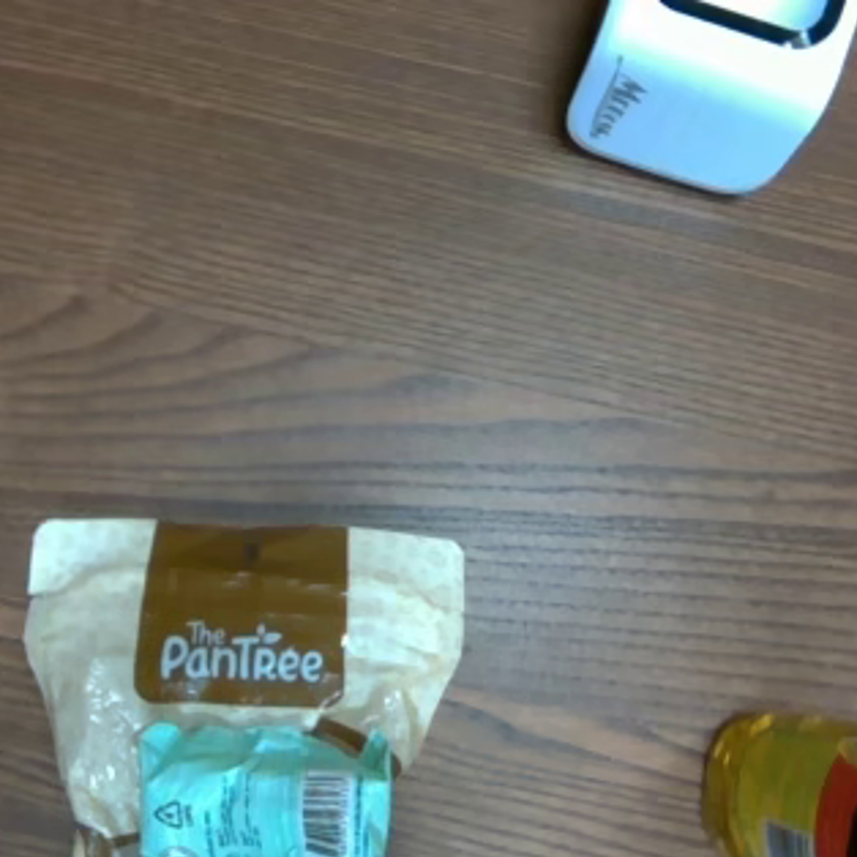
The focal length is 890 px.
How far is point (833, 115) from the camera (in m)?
0.390
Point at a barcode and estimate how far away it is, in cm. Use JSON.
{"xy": [326, 792], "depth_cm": 27.0}
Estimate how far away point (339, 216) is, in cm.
36.3
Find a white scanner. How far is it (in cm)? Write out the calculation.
Position in the image: (708, 83)
Edges: (574, 96), (828, 96)
Size in the image = 828 - 574 = 254 px
Real size ≈ 9.2 cm
Depth = focal length · real size / size in the image = 890 · 9.2 / 254 = 32.2 cm
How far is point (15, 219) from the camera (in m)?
0.351
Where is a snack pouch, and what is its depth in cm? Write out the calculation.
Position in the image: (247, 650)
Edges: (55, 750), (418, 750)
Size in the image = 418 - 55 = 363 px
Real size ≈ 12.2 cm
Depth = focal length · real size / size in the image = 890 · 12.2 / 363 = 29.9 cm
